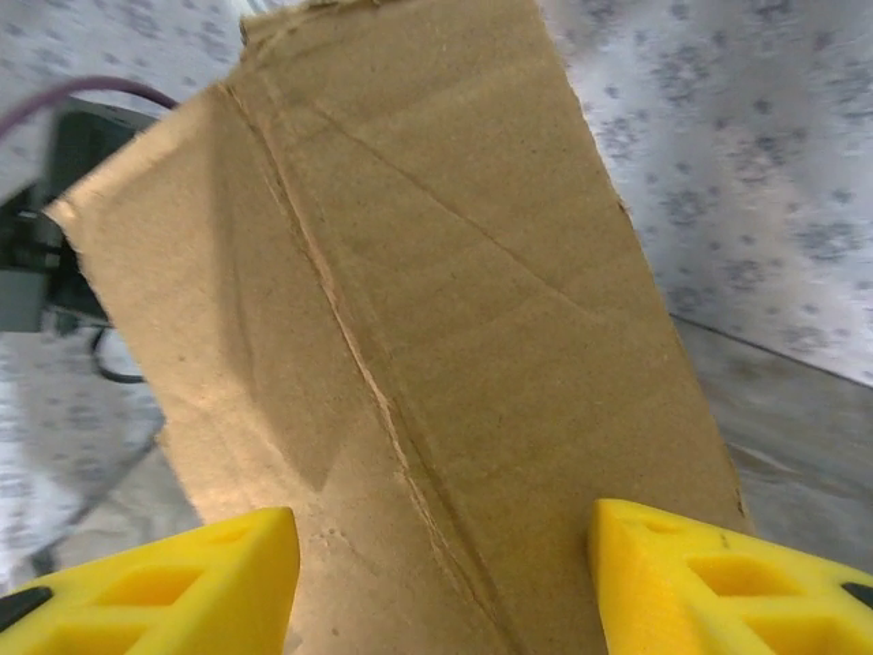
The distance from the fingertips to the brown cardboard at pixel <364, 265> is 0.048 meters.
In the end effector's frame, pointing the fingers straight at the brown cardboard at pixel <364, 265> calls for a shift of 0.012 meters to the left and 0.045 meters up.
